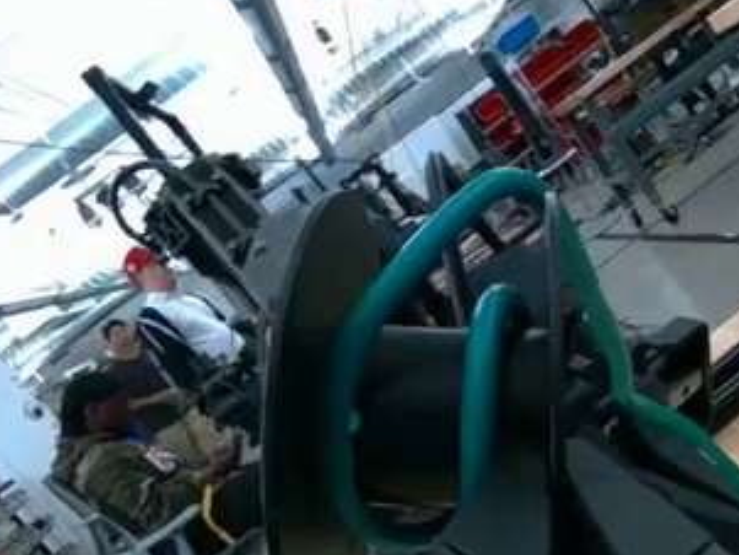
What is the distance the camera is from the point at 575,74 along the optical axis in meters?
4.97

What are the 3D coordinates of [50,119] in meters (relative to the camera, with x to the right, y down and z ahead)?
(-1.831, -0.913, 4.983)

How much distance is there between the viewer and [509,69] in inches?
201.02

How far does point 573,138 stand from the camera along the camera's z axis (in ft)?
16.38

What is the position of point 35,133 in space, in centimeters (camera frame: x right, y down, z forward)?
(-190.0, -82.0, 494.5)

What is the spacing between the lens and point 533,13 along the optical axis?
5167mm

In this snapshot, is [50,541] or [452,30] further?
[452,30]

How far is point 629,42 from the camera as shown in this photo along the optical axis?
4707mm

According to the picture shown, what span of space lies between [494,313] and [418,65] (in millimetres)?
5278

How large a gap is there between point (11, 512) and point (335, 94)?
3.10m

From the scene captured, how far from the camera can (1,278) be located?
4950 millimetres

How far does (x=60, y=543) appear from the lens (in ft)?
14.52

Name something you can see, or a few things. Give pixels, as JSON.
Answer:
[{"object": "spool", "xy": [310, 386]}]

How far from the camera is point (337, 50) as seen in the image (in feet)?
17.13

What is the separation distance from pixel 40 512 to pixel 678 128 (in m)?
4.56

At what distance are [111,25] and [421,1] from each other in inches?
74.37

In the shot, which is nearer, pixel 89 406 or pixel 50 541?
pixel 89 406
